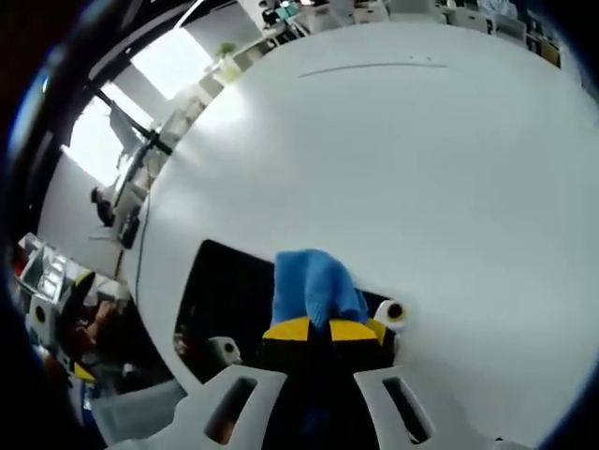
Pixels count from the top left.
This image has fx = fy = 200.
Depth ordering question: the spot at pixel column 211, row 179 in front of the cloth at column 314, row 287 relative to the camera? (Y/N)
N

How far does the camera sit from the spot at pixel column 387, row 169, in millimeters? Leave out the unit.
160

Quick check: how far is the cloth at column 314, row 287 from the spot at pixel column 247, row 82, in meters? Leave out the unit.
0.690

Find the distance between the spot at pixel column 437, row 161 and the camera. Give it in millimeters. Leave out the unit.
142

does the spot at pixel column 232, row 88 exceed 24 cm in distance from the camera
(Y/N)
Y

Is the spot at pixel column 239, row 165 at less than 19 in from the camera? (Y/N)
Y

